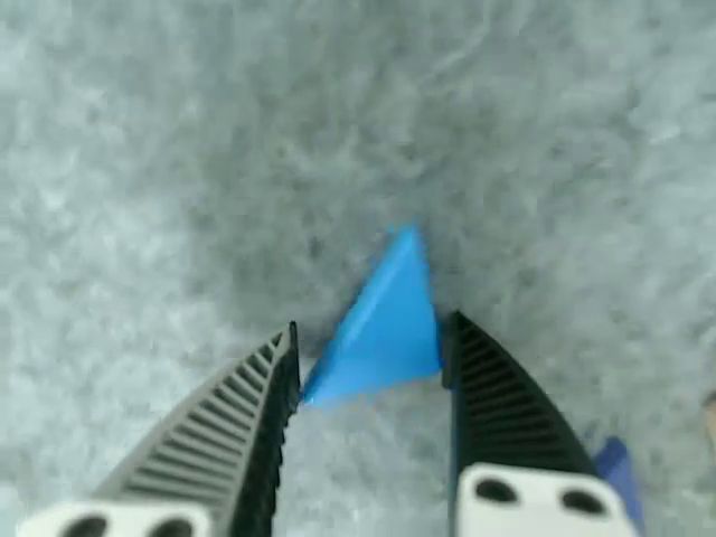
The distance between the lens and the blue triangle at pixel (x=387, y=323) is 0.11 m.
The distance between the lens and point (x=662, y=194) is 0.11 m.
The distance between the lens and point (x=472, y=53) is 0.10 m.
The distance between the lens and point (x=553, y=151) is 0.10 m.
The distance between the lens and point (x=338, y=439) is 0.12 m.
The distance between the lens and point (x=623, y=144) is 0.10 m.
